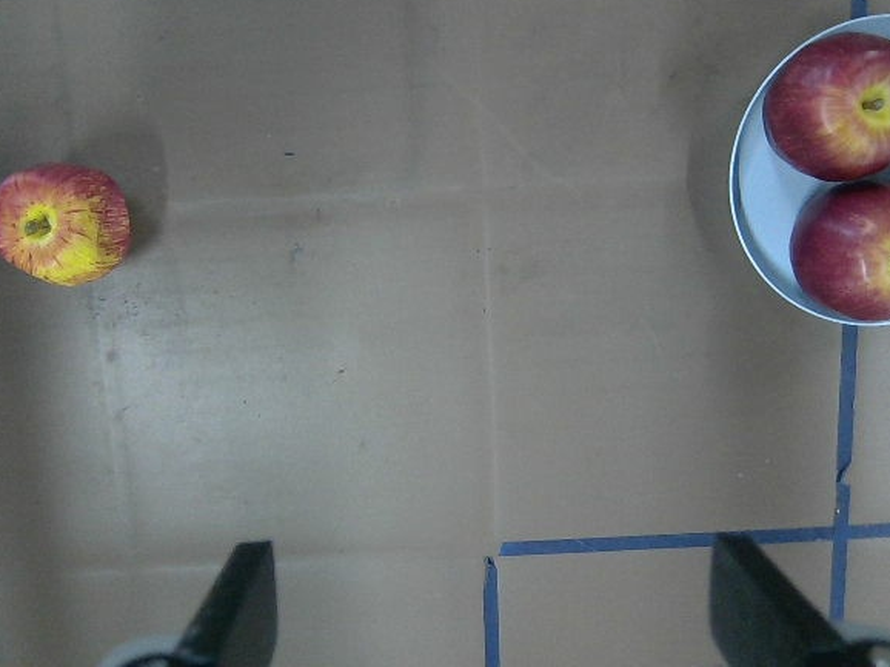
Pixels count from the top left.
How far must I push the gripper forward so the fingertips line up with the apple at <57, 216>? A rough figure will do.
233 mm.

What horizontal-and-vertical displacement aligns the gripper with the apple at <57, 216>? A rough figure will do.
219 mm to the left and 79 mm up.

